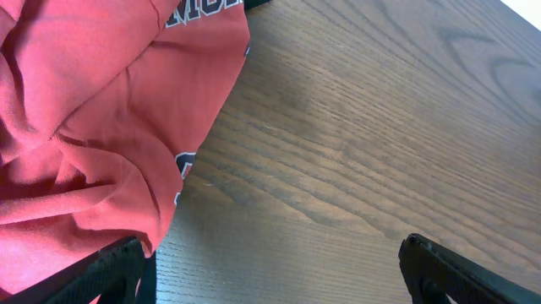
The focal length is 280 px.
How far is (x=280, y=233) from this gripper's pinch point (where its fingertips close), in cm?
14.5

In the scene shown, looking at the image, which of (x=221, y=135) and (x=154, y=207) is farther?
(x=221, y=135)

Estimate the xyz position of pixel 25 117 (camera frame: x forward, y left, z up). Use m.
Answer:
(0.123, 0.112, 0.016)

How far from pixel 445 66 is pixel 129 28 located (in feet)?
1.11

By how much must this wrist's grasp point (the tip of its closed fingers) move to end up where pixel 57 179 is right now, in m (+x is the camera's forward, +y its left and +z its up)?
(0.041, 0.107, 0.020)

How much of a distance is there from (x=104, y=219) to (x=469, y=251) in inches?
14.85

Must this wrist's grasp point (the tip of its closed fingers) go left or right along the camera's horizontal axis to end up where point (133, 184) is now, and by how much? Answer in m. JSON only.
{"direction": "left", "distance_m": 0.088}

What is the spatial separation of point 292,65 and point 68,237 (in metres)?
0.21

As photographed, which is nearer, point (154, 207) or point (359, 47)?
point (154, 207)

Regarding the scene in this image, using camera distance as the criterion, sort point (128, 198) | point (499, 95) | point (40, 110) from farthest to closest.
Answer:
1. point (499, 95)
2. point (128, 198)
3. point (40, 110)

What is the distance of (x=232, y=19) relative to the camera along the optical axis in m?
0.21

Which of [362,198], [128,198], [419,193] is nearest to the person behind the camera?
[128,198]

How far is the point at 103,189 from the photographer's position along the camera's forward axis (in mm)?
148

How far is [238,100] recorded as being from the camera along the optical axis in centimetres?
23.0

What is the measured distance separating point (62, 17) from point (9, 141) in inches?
2.73

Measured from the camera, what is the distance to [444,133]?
0.32m

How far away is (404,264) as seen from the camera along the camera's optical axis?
3.67 inches

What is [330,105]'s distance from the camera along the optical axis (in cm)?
26.3

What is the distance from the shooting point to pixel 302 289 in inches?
9.42

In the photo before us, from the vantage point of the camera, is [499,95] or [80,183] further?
[499,95]

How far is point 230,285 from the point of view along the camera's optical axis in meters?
0.22

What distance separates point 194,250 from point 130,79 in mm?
129

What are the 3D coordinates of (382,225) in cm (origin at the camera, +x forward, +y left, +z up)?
(27.7, -11.1, -7.4)

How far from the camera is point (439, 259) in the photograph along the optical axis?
0.07 m

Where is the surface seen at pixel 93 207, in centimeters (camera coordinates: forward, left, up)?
(15.6, 10.3, -3.2)

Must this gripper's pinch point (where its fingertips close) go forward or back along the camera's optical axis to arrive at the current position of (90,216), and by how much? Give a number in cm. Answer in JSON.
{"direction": "forward", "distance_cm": 6.0}

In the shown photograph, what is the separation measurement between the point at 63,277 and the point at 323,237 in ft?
0.71
